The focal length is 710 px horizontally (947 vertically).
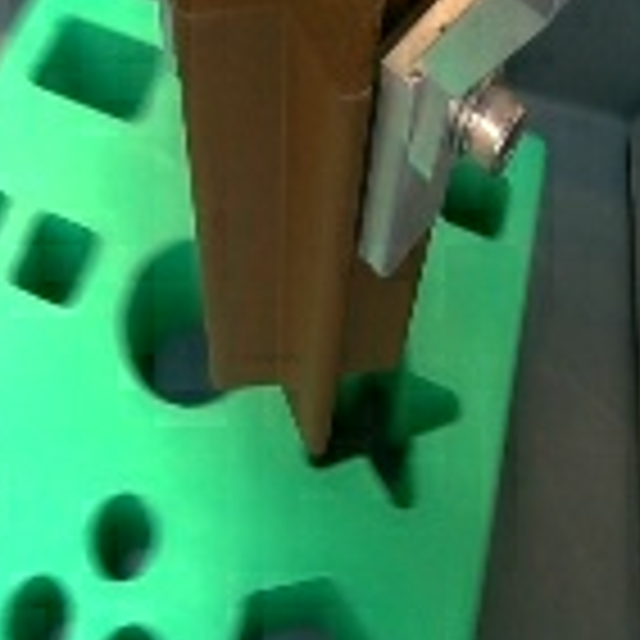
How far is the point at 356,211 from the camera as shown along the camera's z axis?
12.8 centimetres

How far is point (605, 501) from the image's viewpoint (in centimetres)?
29.6

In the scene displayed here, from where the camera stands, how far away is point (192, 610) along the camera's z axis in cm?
21.5

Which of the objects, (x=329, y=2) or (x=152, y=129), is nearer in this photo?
(x=329, y=2)

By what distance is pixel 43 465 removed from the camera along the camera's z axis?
0.227 metres

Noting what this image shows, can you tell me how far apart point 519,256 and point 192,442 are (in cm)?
13.4

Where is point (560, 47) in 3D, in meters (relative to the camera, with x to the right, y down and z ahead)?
(0.117, -0.100, 0.354)

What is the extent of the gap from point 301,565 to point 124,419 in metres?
0.069

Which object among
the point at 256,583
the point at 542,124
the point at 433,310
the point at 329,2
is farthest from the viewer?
the point at 542,124

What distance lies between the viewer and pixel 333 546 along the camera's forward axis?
0.227 metres

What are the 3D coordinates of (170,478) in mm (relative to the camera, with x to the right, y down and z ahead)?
(-49, 39, 230)

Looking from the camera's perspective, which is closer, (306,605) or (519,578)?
(306,605)

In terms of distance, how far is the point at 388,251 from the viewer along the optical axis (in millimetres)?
129

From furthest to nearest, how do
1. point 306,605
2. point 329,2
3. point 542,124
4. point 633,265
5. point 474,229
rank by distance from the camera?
point 542,124 > point 633,265 > point 474,229 > point 306,605 > point 329,2

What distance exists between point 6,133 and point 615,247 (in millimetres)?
275

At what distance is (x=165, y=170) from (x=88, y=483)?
9.9 centimetres

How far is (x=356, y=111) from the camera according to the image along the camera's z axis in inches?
4.30

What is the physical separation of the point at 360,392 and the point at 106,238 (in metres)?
0.107

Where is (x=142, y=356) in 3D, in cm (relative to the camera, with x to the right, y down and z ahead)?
(-7.2, 1.1, 28.2)

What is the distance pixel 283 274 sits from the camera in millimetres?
156

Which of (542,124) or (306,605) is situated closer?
(306,605)

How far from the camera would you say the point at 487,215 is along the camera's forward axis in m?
0.301
